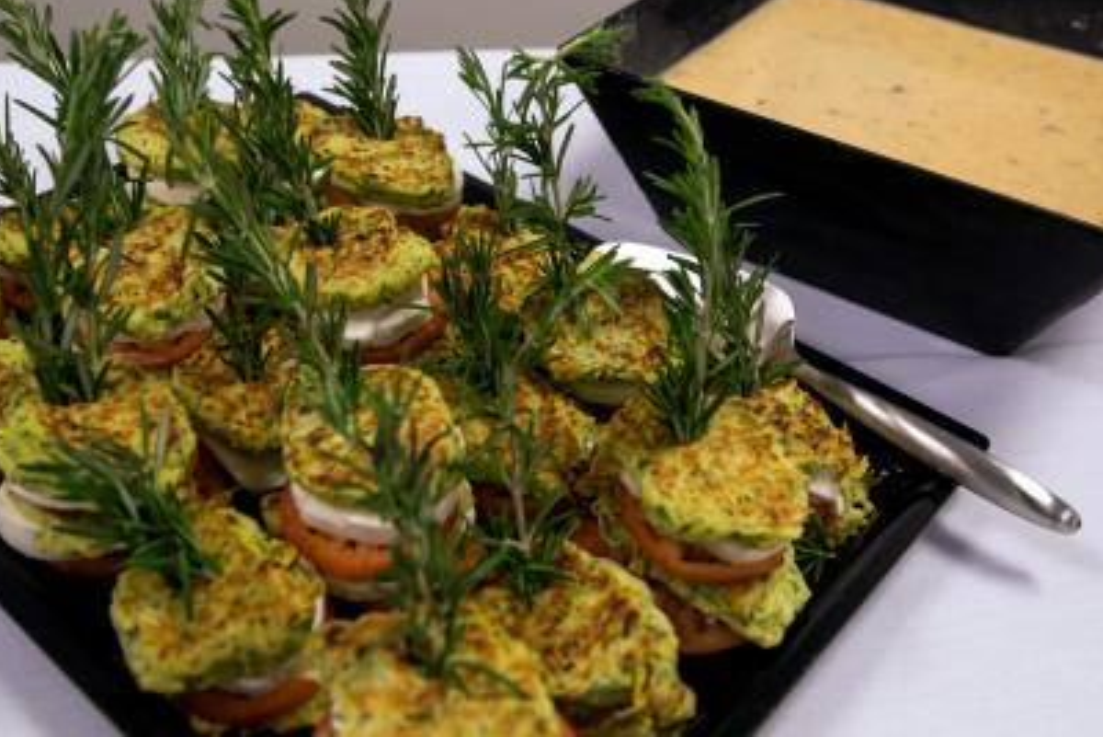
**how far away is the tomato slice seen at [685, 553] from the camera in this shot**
63.4 centimeters

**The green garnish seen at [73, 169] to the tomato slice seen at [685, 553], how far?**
22.1 centimeters

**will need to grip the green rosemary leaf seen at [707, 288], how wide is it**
2.9 centimeters

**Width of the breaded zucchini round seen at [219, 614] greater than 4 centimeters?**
yes

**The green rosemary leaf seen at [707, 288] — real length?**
10.7 centimeters

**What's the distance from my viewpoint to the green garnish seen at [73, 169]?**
63.9 centimeters

